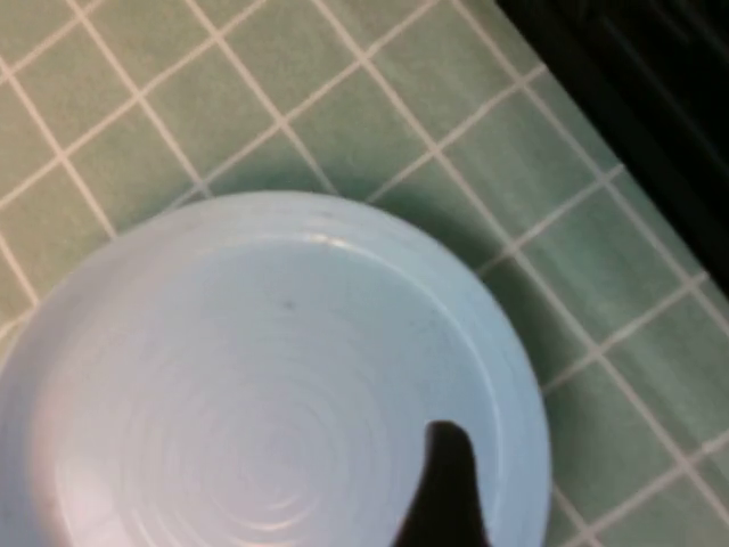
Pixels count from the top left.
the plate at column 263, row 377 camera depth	0.25 metres.
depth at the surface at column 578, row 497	0.24 metres.
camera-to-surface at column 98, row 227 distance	0.28 metres.
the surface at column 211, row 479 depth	0.25 metres.
